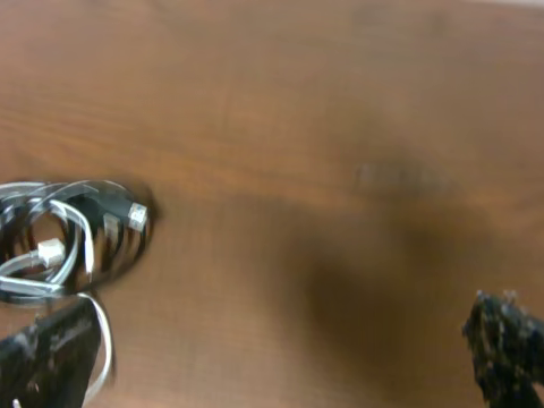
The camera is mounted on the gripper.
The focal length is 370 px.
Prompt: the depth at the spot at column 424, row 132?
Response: 0.341m

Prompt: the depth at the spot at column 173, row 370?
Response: 0.248m

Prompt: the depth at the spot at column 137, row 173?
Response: 0.321m

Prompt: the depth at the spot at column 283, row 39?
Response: 0.401m

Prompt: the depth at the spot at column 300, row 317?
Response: 0.263m

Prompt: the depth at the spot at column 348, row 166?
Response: 0.324m

